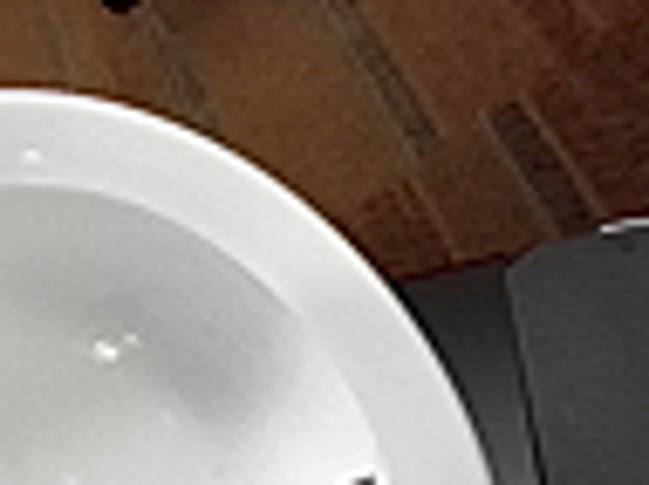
Q: Can you tell if the spot at pixel x=420, y=146 is closer to the camera than the spot at pixel x=420, y=379?
A) Yes
B) No
A: B
Q: between the spot at pixel x=563, y=310 and the spot at pixel x=625, y=119 which is further from camera
A) the spot at pixel x=625, y=119
B) the spot at pixel x=563, y=310
A: A
Q: Depth estimate for the spot at pixel x=256, y=338, please.
A) 10.5 inches
B) 6.9 inches
A: B
Q: depth from camera for the spot at pixel x=317, y=413
A) 6.9 inches
B) 10.9 inches
A: A
Q: In this picture, how far from the camera is the spot at pixel x=625, y=58?
A) 28.4 inches
B) 13.7 inches
A: A
Q: Tell me how far it is between the spot at pixel x=625, y=58 and the spot at pixel x=317, y=413.
A) 10.5 inches
B) 27.5 inches
C) 17.0 inches
A: B
